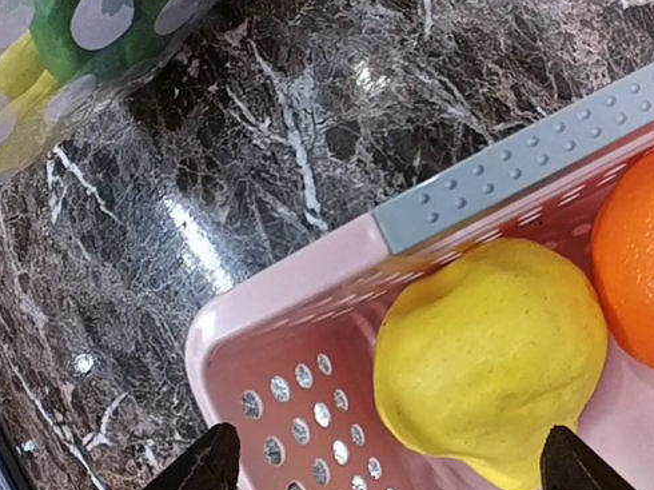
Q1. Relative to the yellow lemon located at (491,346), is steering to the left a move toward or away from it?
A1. Away from.

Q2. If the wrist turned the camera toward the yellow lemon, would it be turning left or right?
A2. Right.

